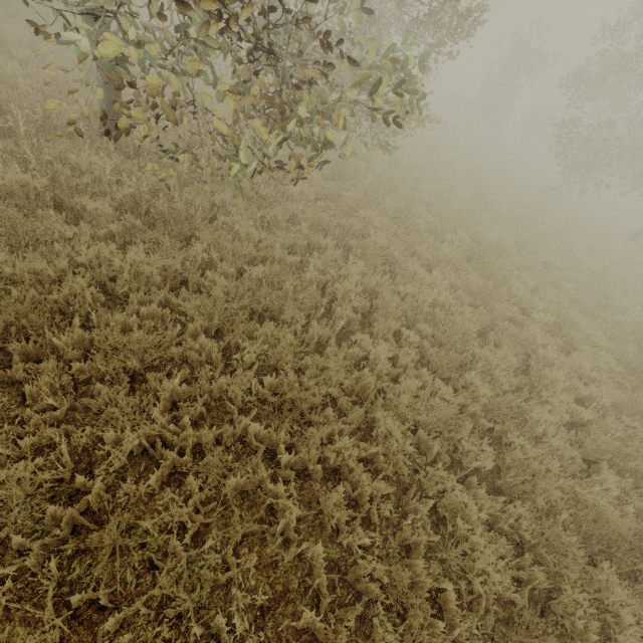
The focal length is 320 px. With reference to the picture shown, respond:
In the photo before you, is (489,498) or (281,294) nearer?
(489,498)

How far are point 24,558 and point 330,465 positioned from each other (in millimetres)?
2722

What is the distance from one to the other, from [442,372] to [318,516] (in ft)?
10.3

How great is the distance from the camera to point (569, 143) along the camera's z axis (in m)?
14.5

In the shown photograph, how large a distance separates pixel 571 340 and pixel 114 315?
28.7ft

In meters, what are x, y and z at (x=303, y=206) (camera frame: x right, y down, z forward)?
(-0.42, -2.75, 7.67)

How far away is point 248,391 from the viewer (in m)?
4.00

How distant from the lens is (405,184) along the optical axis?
1155cm

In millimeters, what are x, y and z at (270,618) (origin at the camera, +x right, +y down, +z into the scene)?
(-434, 2541, 2752)

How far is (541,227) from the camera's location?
39.4ft

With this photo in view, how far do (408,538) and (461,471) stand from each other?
1.44 m

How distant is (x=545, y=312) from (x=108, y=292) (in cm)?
905

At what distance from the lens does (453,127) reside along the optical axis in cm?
2395

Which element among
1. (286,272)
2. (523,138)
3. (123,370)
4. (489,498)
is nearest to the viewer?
(123,370)

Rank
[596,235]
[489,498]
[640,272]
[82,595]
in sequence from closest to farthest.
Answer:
[82,595] < [489,498] < [640,272] < [596,235]

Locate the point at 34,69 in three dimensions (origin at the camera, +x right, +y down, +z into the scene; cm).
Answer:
(-737, -647, 827)

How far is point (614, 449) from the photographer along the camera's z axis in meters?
5.02

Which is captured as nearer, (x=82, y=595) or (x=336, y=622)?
(x=82, y=595)

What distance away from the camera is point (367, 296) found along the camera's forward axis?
6449 mm

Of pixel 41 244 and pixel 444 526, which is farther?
pixel 41 244

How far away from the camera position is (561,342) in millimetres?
7023

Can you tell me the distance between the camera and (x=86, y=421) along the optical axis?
3.36m

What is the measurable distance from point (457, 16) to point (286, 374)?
1018 centimetres
